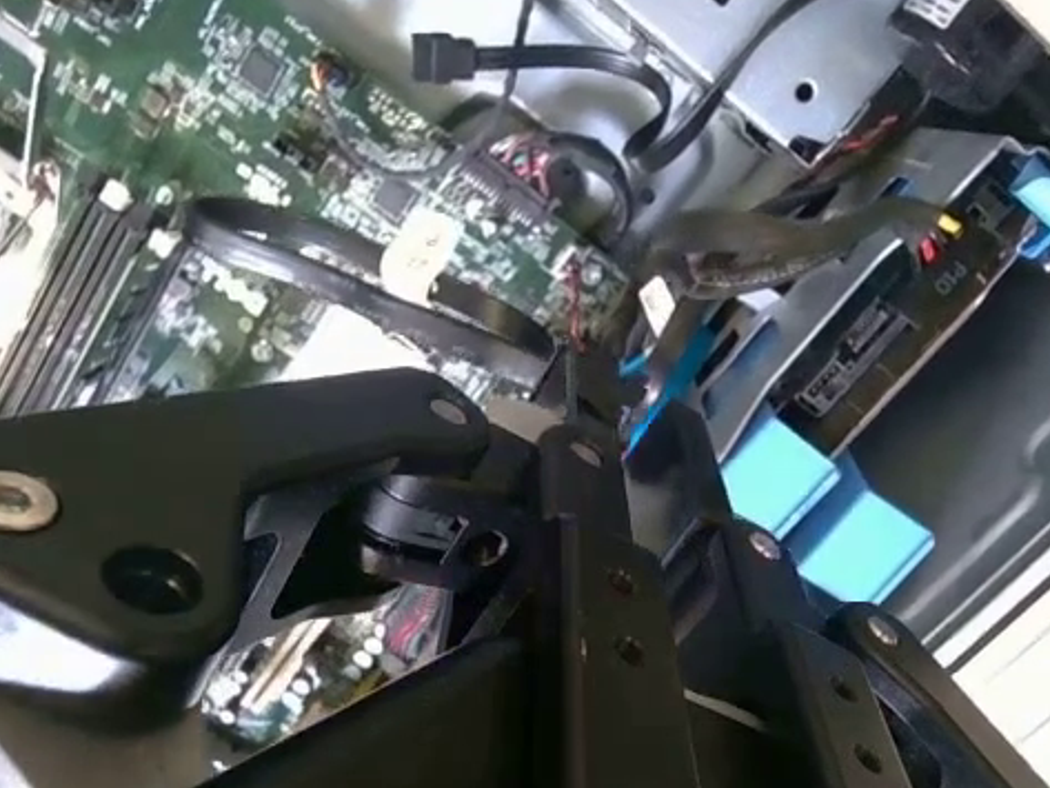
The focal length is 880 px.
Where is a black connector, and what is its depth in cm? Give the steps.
Position in the image: (445, 58)
Endpoints: (414, 58), (476, 58)
Apparent size = 476 − 414 = 62 px
True size ≈ 1.9 cm
Depth = focal length × true size / apparent size = 880 × 1.9 / 62 = 27.0 cm
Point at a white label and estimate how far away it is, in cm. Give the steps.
Position in the image: (420, 254)
Endpoints: (393, 240), (444, 267)
Apparent size = √((444 − 393)² + (267 − 240)²) = 58 px
True size ≈ 1.3 cm
Depth = focal length × true size / apparent size = 880 × 1.3 / 58 = 19.7 cm
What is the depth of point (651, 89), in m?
0.278
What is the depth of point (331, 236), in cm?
19.6
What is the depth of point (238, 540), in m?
0.075
